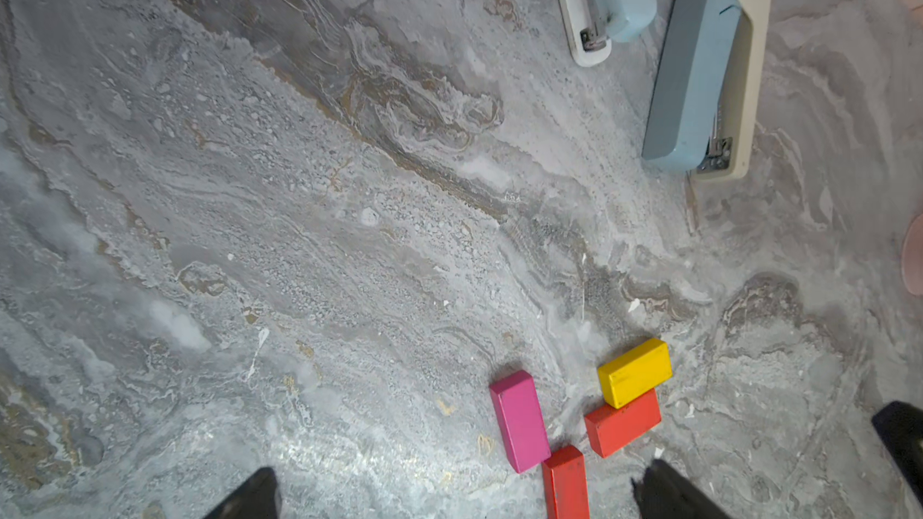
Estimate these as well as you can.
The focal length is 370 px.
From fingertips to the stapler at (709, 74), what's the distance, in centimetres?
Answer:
About 28.6 cm straight-line.
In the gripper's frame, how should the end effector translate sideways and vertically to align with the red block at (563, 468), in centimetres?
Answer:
The in-plane displacement from the gripper axis to the red block at (563, 468) amounts to 7.4 cm to the right and 15.2 cm down.
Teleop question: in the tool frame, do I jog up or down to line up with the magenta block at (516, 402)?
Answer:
To aim directly at the magenta block at (516, 402), the end effector must shift, in its own frame, down.
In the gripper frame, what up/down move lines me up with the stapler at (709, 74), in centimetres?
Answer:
The gripper's vertical error to the stapler at (709, 74), expressed in its own frame, is 8.6 cm up.
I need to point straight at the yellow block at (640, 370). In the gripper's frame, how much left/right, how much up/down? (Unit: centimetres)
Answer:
The sideways and vertical offset from the gripper's axis to the yellow block at (640, 370) is 13.6 cm to the right and 10.2 cm down.
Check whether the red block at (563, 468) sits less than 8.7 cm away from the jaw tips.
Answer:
No
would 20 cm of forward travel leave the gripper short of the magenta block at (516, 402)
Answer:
No
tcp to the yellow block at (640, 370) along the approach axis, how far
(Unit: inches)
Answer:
6.1 in from the fingertips.
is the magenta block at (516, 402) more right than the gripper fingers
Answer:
Yes
